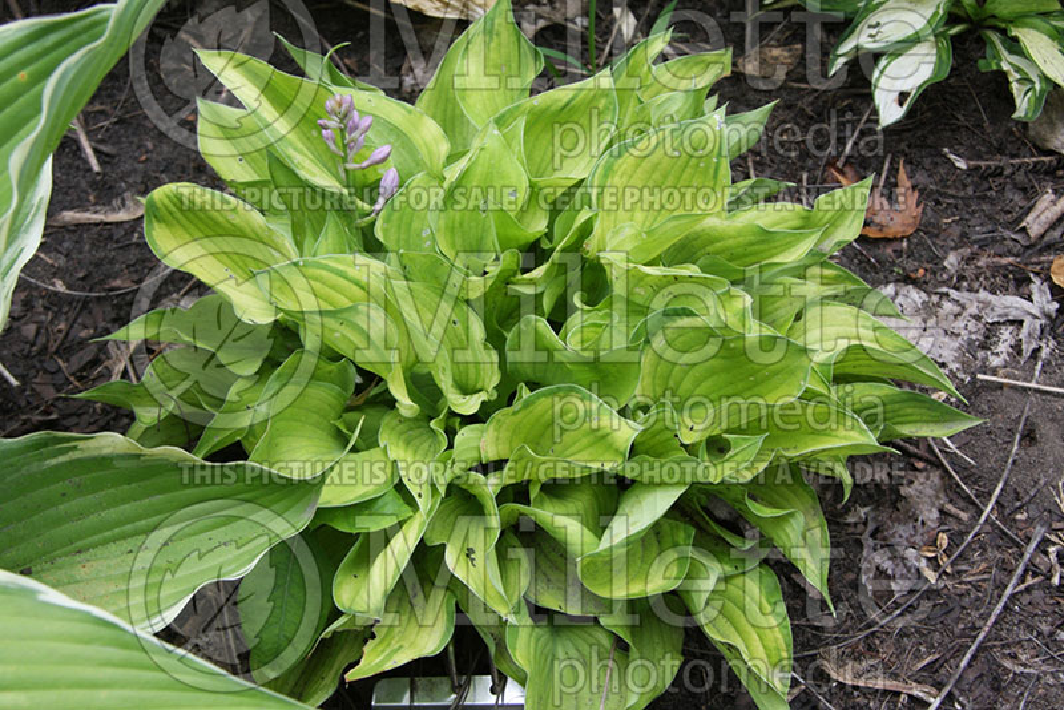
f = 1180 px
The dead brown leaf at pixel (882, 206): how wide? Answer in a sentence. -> Edge to edge, the dead brown leaf at pixel (882, 206) spans 4.6 cm.
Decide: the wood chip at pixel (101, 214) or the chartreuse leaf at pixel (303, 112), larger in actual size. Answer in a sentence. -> If the wood chip at pixel (101, 214) and the chartreuse leaf at pixel (303, 112) were placed side by side, the bigger would be the chartreuse leaf.
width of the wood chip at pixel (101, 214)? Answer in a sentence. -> The wood chip at pixel (101, 214) measures 1.0 cm across.
